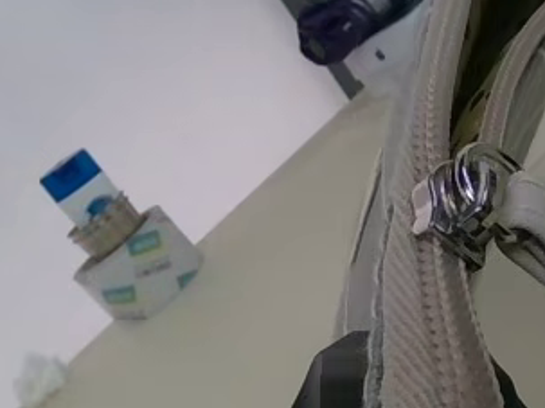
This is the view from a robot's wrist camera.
pixel (529, 257) distance from viewpoint (inches): 3.0
pixel (376, 360) distance from viewpoint (inches): 2.6
pixel (333, 24) distance from viewpoint (inches): 24.2
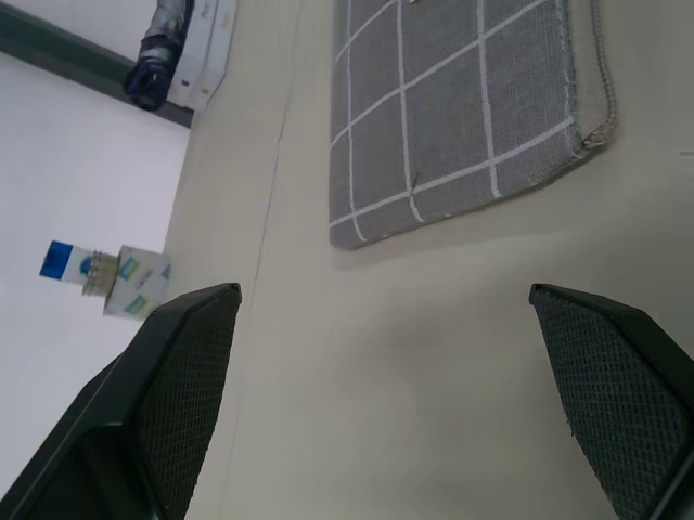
pixel (196, 362) distance from viewpoint (inches): 3.0
pixel (485, 261) distance from viewpoint (inches): 5.1
pixel (641, 39) distance from viewpoint (inches): 4.1
